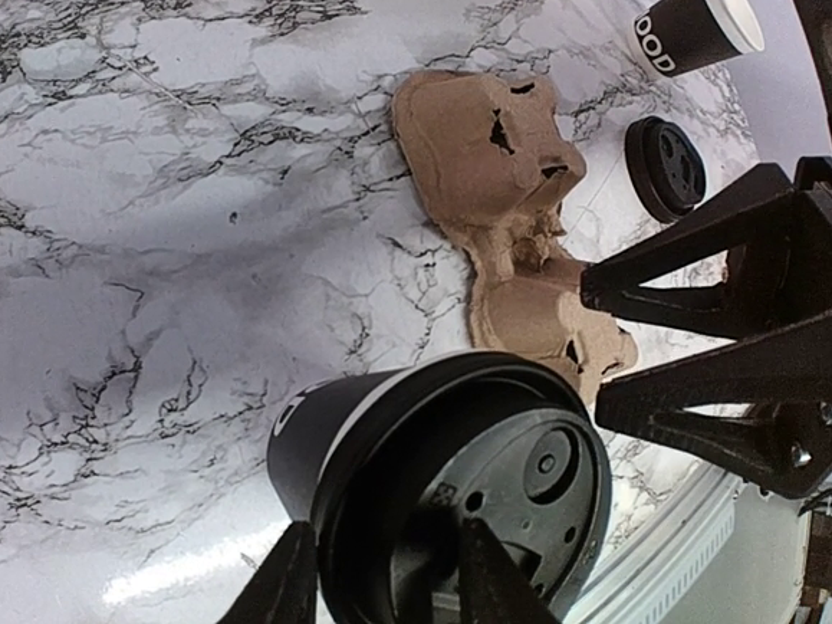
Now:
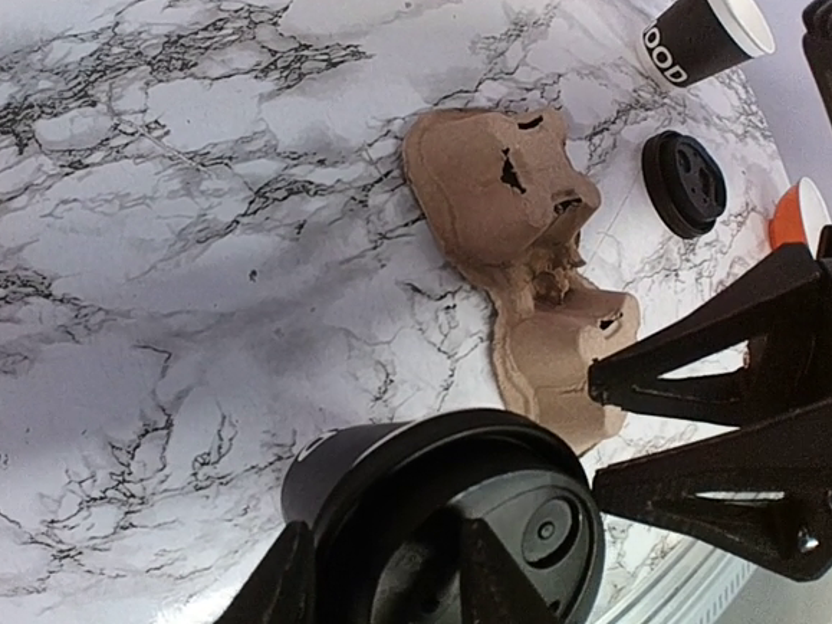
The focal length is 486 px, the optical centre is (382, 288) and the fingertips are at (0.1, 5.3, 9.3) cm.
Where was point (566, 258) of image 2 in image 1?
[548, 226]
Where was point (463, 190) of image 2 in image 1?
[450, 148]
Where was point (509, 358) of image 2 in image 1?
[486, 321]
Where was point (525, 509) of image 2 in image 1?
[521, 449]
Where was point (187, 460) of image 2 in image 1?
[154, 406]
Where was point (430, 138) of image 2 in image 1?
[420, 95]
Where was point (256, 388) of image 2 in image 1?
[229, 334]
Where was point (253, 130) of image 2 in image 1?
[243, 73]
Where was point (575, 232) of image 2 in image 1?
[558, 201]
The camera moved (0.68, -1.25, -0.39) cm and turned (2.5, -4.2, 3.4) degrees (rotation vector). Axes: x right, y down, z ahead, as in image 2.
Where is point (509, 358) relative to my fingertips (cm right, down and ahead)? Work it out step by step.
In image 1: (486, 321)
Lens distortion: too large to triangulate
Depth: about 24.3 cm
Right of the camera: about 6.5 cm
Down from the camera: about 3.6 cm
Offset = (right, down, depth) - fingertips = (6.5, 3.6, 24.3) - (0.1, 5.3, 9.3) = (6.4, -1.7, 15.0) cm
Between the fingers? no
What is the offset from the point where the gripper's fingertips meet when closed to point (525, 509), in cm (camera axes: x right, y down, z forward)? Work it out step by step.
In image 1: (521, 449)
Lens distortion: too large to triangulate
Depth: about 9.9 cm
Right of the camera: about 3.2 cm
Down from the camera: about 5.0 cm
Offset = (right, down, depth) - fingertips = (3.2, 5.0, 9.9) - (0.1, 5.3, 9.3) = (3.1, -0.3, 0.6) cm
Between the fingers? maybe
